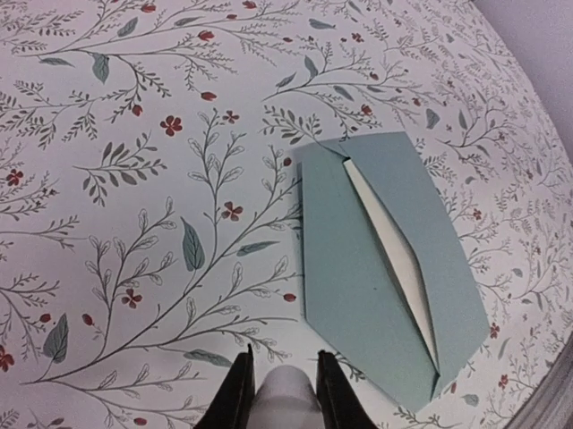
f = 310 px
Along the viewing direction, how far away is the point at (53, 293)?

~5.9in.

What's the camera depth reading for the point at (277, 199)?

~8.5in.

Need depth of the point at (220, 35) from the camera.

~9.8in.

